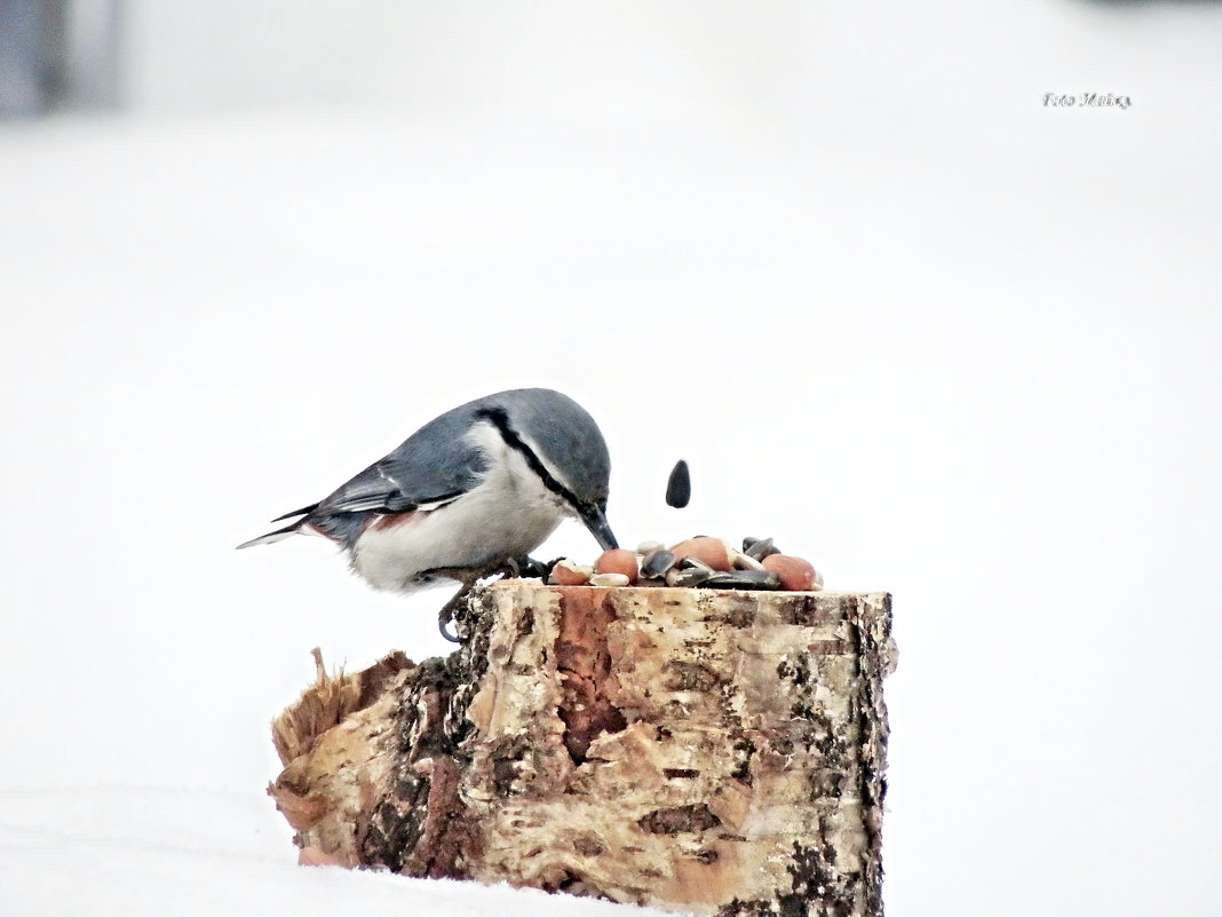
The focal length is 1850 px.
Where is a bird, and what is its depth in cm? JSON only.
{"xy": [466, 496], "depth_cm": 60.9}
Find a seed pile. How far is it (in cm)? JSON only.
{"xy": [692, 568], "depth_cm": 52.6}
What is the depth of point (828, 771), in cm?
49.7
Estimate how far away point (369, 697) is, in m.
0.56
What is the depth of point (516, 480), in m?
0.61
